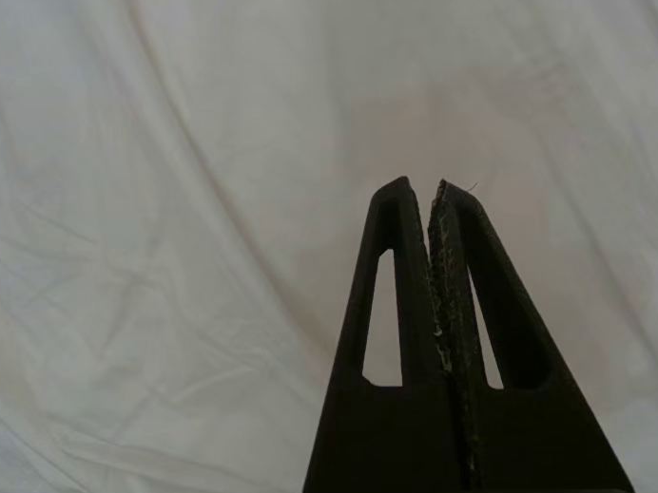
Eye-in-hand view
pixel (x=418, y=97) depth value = 0.233 meters
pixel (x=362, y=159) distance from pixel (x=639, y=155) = 0.108 meters
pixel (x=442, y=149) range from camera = 0.242 meters
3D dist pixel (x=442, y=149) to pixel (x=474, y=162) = 0.014 meters
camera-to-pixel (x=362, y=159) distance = 0.248 meters
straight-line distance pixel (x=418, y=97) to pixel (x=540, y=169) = 0.057 meters
